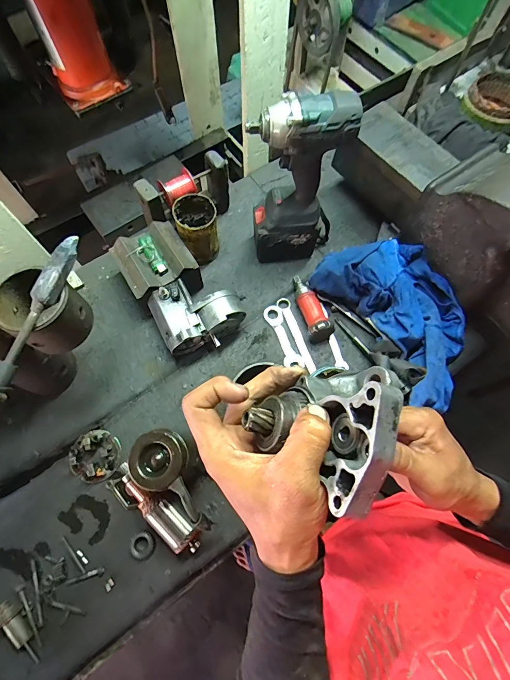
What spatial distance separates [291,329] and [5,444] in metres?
0.517

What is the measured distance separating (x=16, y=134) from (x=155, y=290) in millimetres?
2304

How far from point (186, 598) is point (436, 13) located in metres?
2.090

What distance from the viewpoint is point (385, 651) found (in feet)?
0.843

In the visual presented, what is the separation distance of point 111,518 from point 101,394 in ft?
0.649

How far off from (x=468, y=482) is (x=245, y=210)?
633 mm

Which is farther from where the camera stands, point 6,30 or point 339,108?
point 6,30

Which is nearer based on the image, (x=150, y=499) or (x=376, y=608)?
(x=376, y=608)

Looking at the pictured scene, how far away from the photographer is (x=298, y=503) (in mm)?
212

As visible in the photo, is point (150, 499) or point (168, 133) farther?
point (168, 133)

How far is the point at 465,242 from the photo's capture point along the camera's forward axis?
1.774 feet

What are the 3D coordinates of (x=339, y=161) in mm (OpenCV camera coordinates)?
(171, -361, 695)

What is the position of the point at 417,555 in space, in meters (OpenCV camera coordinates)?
(0.155, 0.207, 0.329)

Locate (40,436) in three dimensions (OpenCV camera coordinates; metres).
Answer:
(-0.359, 0.161, 0.575)

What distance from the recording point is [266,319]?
2.132 ft

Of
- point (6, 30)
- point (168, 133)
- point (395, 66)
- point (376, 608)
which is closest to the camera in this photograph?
point (376, 608)

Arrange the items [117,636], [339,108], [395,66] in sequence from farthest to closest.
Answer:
1. [395,66]
2. [117,636]
3. [339,108]

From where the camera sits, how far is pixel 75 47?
1.959ft

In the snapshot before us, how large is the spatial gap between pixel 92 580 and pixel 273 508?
45.8cm

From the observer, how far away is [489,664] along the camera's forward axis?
21.0 cm

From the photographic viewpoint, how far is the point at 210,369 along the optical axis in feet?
2.025

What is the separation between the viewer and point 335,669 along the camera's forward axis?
29.3cm

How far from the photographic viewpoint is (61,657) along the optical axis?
48.0 cm
